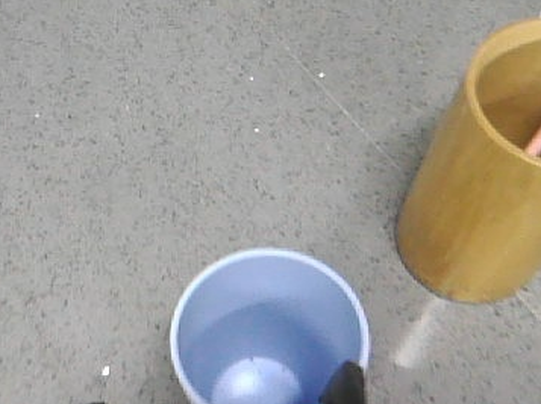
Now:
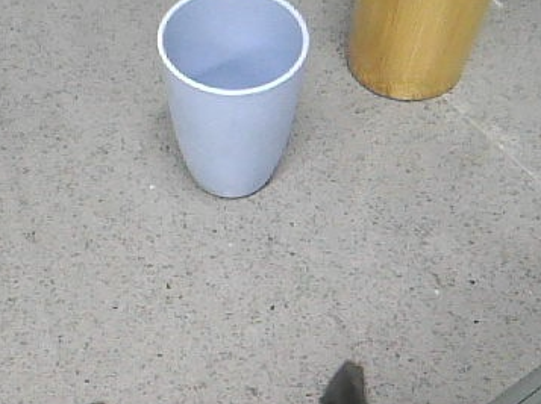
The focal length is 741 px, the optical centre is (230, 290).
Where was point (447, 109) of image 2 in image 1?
[523, 315]
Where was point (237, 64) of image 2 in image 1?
[269, 309]
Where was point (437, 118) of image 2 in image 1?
[510, 329]
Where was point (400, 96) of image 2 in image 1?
[466, 298]
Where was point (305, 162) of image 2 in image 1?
hidden
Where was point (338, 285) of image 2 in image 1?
out of view
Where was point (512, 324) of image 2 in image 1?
out of view
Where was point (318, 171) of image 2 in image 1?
out of view
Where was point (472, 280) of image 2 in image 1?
out of view
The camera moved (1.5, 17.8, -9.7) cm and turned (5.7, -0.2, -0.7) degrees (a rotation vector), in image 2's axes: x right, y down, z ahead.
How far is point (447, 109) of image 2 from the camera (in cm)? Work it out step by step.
Match in image 1: (523, 315)
Lens distortion: small
Without the rotation = (523, 315) rotated by (-5.7, 0.2, 0.7) degrees = (528, 393)
Disparity in y = 393 - 109 = 284 px
Pixels from centre = 393 - 290 = 103 px
Depth = (focal length × move down - pixels from centre × move ahead) / disparity = (741 × 17.8 - 103 × (-9.7)) / 284 = (13189.8 - (-999.1)) / 284 = 14188.9 / 284 = 50.0 cm
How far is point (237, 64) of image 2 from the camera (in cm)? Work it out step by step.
Match in image 1: (269, 309)
Lens distortion: small
Without the rotation = (269, 309) rotated by (-5.7, 0.2, 0.7) degrees = (271, 384)
Disparity in y = 384 - 64 = 320 px
Pixels from centre = 384 - 290 = 94 px
Depth = (focal length × move down - pixels from centre × move ahead) / disparity = (741 × 17.8 - 94 × (-9.7)) / 320 = (13189.8 - (-911.8)) / 320 = 14101.6 / 320 = 44.1 cm
